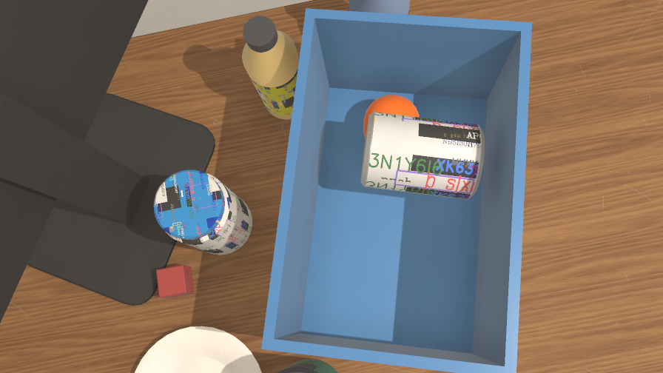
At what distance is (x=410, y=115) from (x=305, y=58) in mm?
146

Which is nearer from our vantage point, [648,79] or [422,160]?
[422,160]

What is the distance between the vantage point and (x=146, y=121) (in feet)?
2.295

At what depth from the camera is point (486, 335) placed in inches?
21.60

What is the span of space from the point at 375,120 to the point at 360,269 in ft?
0.583

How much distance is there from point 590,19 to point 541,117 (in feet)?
0.442

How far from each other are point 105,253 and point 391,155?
0.348 metres

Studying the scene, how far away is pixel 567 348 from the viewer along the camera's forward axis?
2.029 ft

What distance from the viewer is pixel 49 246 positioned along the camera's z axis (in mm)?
676

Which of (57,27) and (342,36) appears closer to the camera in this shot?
(57,27)

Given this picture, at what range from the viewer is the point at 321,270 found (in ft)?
2.143

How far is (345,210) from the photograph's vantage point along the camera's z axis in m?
0.665

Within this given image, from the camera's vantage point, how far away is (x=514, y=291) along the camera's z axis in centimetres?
47.1

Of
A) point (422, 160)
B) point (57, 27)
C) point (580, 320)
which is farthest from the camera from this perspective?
point (580, 320)

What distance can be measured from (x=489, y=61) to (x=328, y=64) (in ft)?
0.547

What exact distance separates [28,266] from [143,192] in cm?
15.9

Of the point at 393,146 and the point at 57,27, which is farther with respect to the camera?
the point at 393,146

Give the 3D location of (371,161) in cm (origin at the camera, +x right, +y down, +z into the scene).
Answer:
(3.7, -2.3, 55.3)

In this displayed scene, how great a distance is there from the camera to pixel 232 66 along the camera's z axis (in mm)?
717

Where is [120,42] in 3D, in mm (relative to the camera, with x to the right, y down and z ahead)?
(-207, -141, 582)

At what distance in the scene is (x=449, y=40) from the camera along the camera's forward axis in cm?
54.9

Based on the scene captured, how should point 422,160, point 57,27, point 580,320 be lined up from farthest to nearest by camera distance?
point 580,320 > point 422,160 > point 57,27

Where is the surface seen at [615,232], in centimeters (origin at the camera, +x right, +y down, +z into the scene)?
(30.6, 4.9, 64.0)
